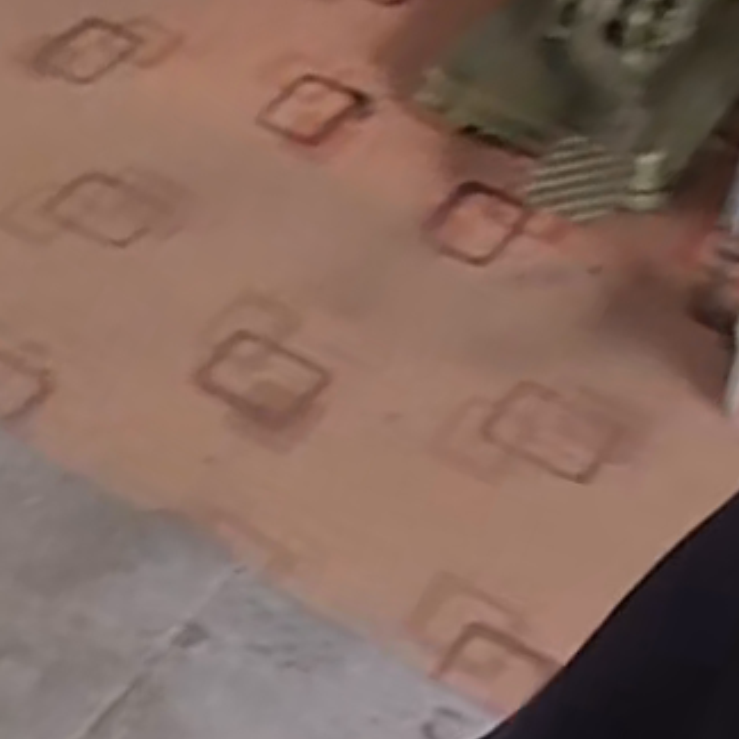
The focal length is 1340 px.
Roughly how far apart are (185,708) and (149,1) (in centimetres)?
152.1

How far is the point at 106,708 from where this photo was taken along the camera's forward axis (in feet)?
5.03

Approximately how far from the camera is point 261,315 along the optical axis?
2054mm

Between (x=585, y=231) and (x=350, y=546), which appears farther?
(x=585, y=231)

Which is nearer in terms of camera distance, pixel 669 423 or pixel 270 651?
pixel 270 651

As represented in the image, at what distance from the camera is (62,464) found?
5.959 feet

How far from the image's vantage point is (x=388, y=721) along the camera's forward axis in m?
1.54

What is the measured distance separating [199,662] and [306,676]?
131 mm

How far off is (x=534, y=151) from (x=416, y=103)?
0.726ft

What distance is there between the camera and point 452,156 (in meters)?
2.28

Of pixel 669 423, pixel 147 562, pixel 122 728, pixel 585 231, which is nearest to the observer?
pixel 122 728

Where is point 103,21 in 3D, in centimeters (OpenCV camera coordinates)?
(-52.0, -67.5, 266.7)

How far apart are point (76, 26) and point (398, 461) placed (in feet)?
4.27

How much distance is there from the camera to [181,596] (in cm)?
165.7

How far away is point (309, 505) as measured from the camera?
1.79m

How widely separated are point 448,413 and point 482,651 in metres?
0.44

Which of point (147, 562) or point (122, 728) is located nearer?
point (122, 728)

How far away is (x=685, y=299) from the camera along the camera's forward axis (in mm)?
2032

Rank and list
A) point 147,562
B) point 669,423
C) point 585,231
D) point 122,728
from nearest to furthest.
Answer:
point 122,728
point 147,562
point 669,423
point 585,231

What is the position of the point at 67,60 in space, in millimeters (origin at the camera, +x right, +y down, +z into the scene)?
(-571, -579, 2565)

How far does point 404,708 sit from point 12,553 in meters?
0.53

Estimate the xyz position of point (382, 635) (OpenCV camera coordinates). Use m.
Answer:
(0.015, 0.326, 1.622)

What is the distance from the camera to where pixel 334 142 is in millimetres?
2283
